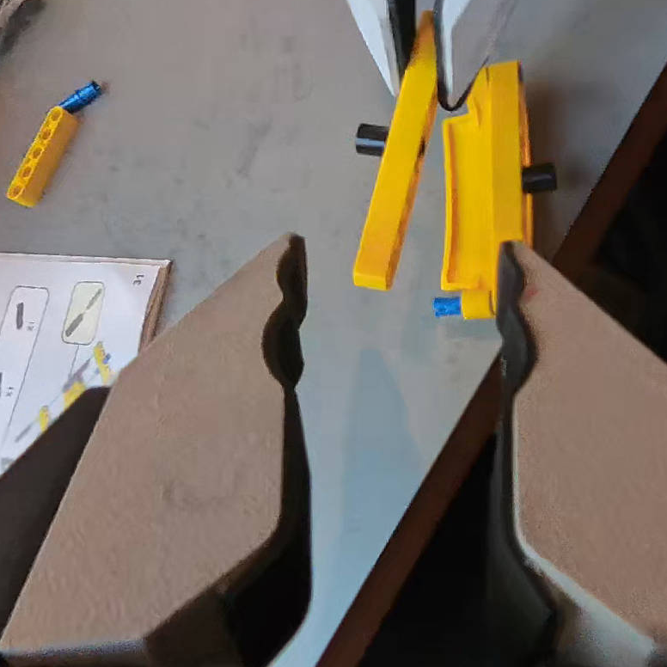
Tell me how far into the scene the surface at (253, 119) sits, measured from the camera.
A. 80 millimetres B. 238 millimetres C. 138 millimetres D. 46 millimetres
B
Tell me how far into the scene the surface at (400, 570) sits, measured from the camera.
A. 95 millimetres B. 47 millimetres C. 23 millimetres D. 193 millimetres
D
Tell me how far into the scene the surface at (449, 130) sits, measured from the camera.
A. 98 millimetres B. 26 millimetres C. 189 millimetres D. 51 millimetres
C
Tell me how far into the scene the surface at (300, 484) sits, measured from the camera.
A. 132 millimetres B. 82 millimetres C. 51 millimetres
B
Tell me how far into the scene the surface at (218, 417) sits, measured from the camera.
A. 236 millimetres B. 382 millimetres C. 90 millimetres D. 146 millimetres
C
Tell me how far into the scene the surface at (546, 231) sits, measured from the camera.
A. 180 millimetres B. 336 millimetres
A
